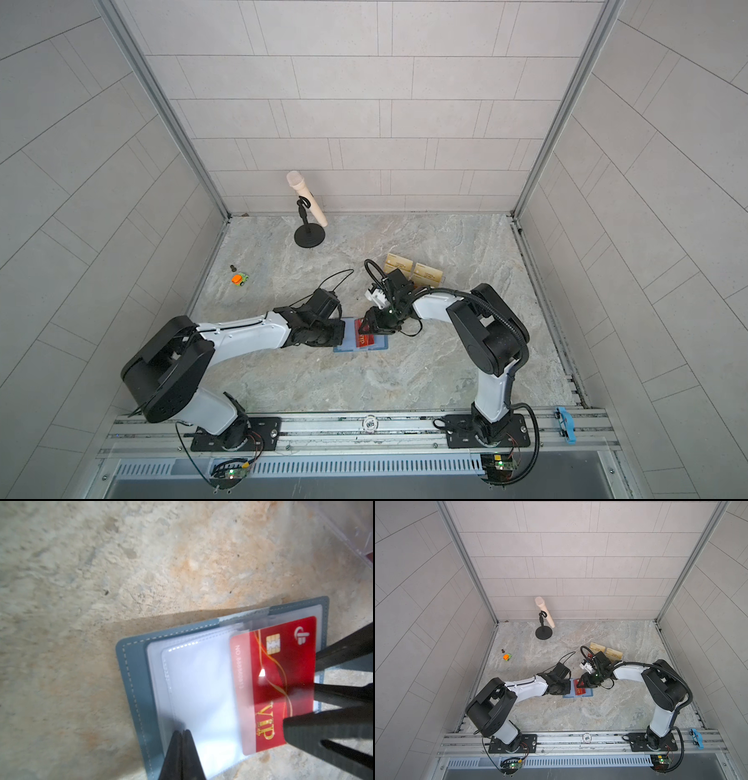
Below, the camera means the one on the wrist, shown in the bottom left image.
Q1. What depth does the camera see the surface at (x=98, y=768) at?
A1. Around 8.3 centimetres.

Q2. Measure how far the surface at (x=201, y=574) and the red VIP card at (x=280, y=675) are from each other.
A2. About 7.7 centimetres, straight-line.

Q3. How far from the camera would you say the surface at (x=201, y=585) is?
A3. Close to 9.5 centimetres.

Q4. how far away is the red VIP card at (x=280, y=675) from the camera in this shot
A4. Around 10.1 centimetres.

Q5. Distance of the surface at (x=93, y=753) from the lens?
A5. It's about 8.1 centimetres away.

